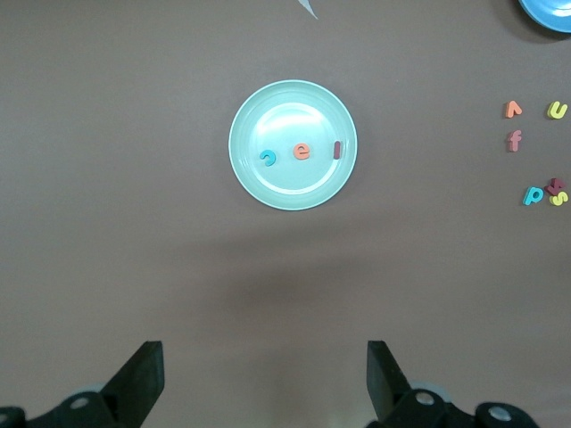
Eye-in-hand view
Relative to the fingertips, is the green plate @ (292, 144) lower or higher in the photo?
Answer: The green plate @ (292, 144) is higher in the photo.
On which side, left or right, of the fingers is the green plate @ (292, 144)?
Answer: It's right for the green plate @ (292, 144).
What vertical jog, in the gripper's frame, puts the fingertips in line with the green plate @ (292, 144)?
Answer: It's 5.7 in up.
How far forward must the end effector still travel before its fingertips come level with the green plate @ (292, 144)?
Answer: Roughly 15.7 in ahead of the tips.
